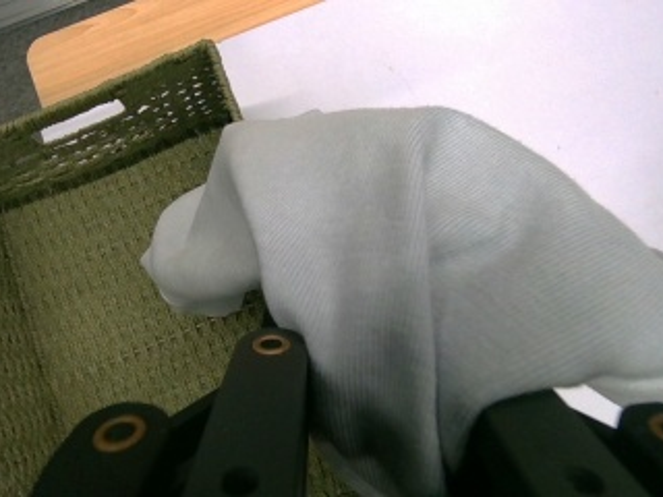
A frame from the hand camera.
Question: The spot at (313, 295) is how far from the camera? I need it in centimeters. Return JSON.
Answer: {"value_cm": 8.4}

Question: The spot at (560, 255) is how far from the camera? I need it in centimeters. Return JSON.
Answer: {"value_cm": 7.5}

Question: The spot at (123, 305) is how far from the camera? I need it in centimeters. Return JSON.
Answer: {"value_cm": 39.8}

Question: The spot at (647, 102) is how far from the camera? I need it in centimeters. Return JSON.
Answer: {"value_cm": 46.2}

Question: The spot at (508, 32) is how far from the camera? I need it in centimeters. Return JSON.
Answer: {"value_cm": 46.6}

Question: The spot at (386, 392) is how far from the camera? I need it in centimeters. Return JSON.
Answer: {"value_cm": 7.5}

